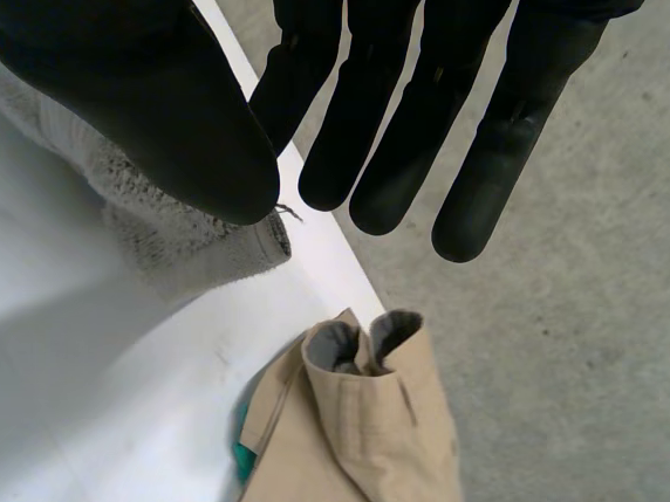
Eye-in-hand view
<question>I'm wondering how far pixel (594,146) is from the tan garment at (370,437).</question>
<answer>Approximately 50.4 cm</answer>
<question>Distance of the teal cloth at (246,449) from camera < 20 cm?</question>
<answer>No</answer>
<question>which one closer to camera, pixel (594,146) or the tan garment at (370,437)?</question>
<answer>The tan garment at (370,437)</answer>
